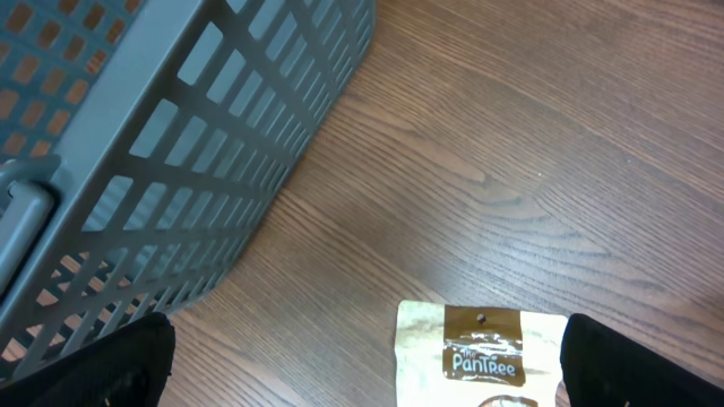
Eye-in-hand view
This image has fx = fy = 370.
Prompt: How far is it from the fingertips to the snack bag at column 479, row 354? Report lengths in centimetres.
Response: 28.2 centimetres

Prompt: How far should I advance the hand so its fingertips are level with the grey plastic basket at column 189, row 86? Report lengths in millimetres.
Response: 90 millimetres

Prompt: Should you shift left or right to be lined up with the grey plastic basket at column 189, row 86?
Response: left

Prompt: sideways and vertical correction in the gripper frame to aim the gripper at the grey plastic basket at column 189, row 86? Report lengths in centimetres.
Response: 7.3 centimetres to the left; 4.9 centimetres up

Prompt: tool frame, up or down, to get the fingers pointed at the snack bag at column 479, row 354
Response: down

